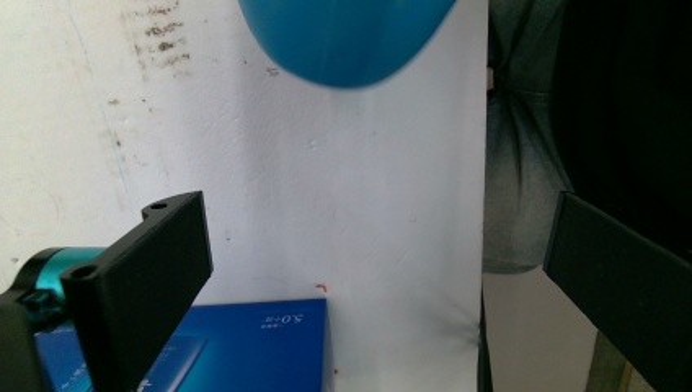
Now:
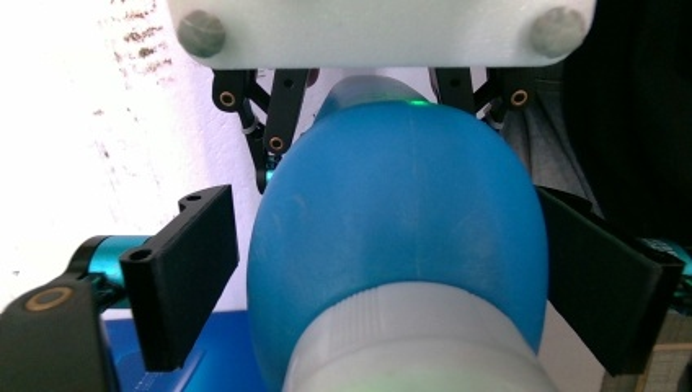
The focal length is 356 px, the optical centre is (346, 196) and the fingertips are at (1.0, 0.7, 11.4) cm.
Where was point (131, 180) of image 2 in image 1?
[140, 169]
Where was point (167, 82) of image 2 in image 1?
[183, 76]
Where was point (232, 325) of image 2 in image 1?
[237, 318]
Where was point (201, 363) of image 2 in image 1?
[203, 351]
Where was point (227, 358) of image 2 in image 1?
[231, 347]
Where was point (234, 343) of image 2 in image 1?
[237, 334]
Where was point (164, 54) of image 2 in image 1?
[182, 49]
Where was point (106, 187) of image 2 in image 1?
[116, 175]
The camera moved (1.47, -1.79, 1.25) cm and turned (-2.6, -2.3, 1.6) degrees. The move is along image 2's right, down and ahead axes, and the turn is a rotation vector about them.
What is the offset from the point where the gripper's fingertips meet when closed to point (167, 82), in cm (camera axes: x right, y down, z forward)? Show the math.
Match in image 1: (183, 76)
Lens distortion: small
Without the rotation = (183, 76) rotated by (2.6, 2.3, -1.6) degrees = (194, 64)
Parallax in x = 194 - 167 = 27 px
Pixels from centre = 194 - 346 = -152 px
Depth = (focal length * move right - pixels from centre * move ahead) / parallax = (356 * 1.47 - (-152) * 1.25) / 27 = (523.32 - (-190)) / 27 = 713.32 / 27 = 26.4 cm
Right of the camera = (x - centre x) * depth / focal length = (167 - 346) * 26.4 / 356 = -13.3 cm
Down from the camera = (y - centre y) * depth / focal length = (82 - 196) * 26.4 / 356 = -8.5 cm
From the fingertips = (right, down, depth) - fingertips = (-13.3, -8.5, 26.4) - (1.0, 0.7, 11.4) = (-14.3, -9.2, 15.0) cm
Between the fingers? no
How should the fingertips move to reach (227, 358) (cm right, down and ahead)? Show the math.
Match in image 1: (231, 347)
Lens distortion: small
Without the rotation = (231, 347) rotated by (2.6, 2.3, -1.6) degrees = (252, 329)
Parallax in y = 329 - 358 = -29 px
Pixels from centre = 329 - 196 = 133 px
Depth = (focal length * move down - pixels from centre * move ahead) / parallax = (356 * (-1.79) - 133 * 1.25) / (-29) = (-637.24 - 166.25) / (-29) = -803.49 / (-29) = 27.7 cm
Right of the camera = (x - centre x) * depth / focal length = (227 - 346) * 27.7 / 356 = -9.3 cm
Down from the camera = (y - centre y) * depth / focal length = (358 - 196) * 27.7 / 356 = 12.6 cm
From the fingertips = (right, down, depth) - fingertips = (-9.3, 12.6, 27.7) - (1.0, 0.7, 11.4) = (-10.3, 11.9, 16.3) cm
Between the fingers? no
